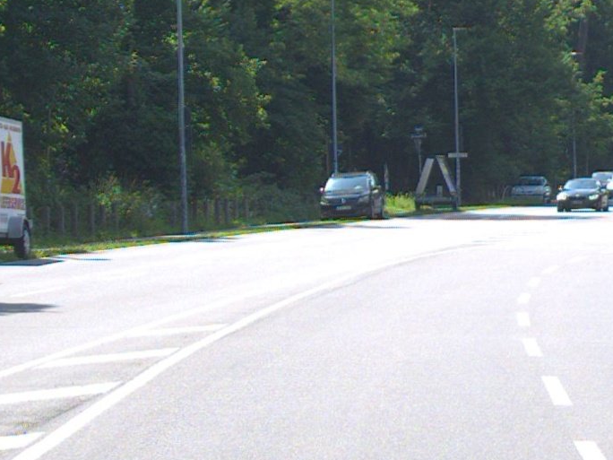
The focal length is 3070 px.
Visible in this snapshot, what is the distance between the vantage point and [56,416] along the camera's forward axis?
1938 centimetres

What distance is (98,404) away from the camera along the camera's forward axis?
66.5 feet

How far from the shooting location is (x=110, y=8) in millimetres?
75136

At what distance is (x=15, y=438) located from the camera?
17.8m

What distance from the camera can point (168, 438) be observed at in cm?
1788
